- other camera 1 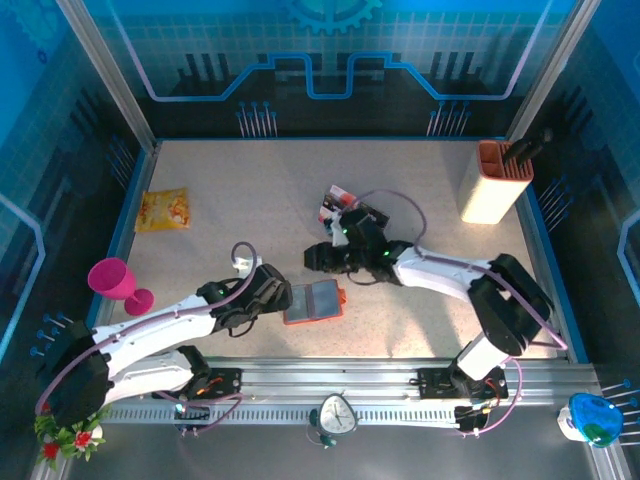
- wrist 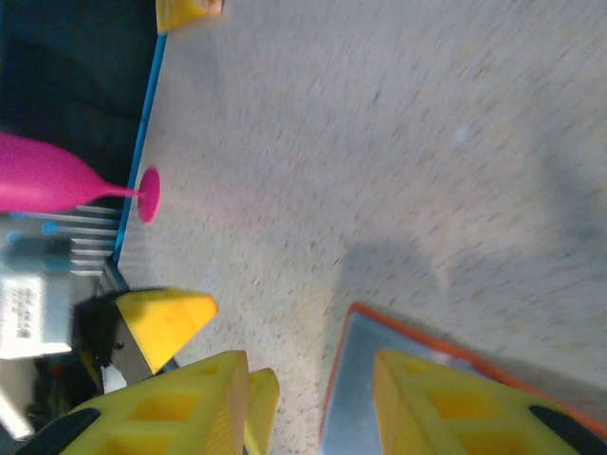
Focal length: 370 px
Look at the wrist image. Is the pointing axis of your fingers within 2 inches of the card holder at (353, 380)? No
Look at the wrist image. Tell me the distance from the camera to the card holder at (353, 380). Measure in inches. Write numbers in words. Eight inches
